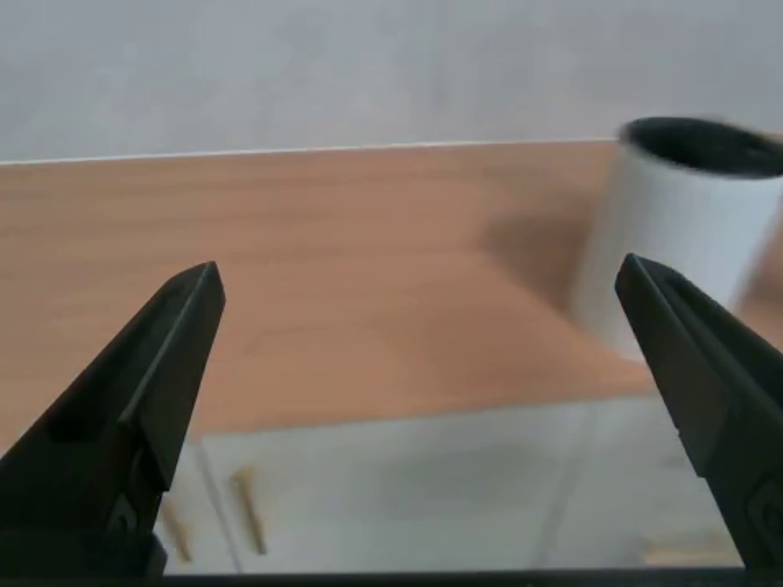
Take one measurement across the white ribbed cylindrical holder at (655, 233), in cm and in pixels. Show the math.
Physical size ≈ 13.7 cm
Edges: (596, 215), (753, 265)
Size in the image = √((753 - 596)² + (265 - 215)²) = 165 px
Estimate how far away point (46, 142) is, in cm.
85.6
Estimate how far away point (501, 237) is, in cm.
69.5
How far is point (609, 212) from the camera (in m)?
0.476
